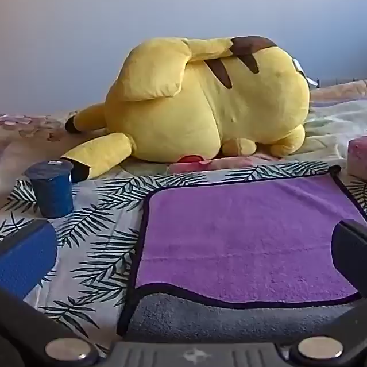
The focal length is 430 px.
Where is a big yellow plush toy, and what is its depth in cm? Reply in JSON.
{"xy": [211, 97], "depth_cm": 77.6}
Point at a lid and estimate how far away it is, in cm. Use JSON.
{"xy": [49, 169], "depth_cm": 57.3}
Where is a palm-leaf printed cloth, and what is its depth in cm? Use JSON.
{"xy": [90, 244], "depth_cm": 50.7}
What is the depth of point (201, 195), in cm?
60.4
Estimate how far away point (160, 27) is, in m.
1.753
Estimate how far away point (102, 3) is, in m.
1.709
